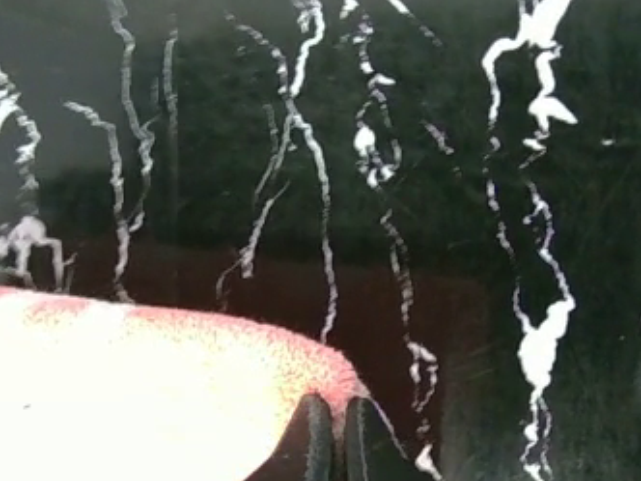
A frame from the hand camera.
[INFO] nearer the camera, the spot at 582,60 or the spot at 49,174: spot at 582,60
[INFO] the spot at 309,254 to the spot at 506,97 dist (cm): 8
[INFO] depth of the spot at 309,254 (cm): 25
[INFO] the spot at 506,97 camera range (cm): 23
